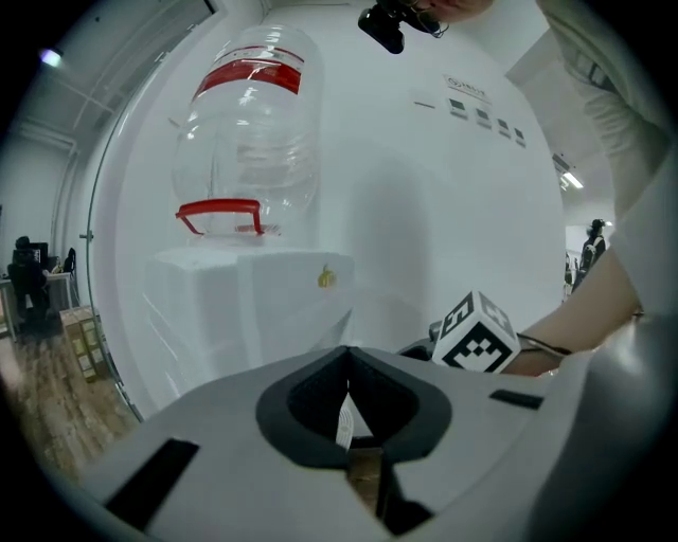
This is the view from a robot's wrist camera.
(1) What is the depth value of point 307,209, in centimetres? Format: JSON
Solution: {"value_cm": 41.5}
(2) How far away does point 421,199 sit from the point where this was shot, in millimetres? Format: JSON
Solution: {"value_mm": 413}
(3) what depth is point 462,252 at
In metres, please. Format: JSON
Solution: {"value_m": 0.423}
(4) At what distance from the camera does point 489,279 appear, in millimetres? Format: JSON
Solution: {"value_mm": 427}
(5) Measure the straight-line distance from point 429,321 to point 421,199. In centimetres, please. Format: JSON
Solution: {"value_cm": 36.4}
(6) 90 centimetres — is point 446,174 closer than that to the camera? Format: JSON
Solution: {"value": true}
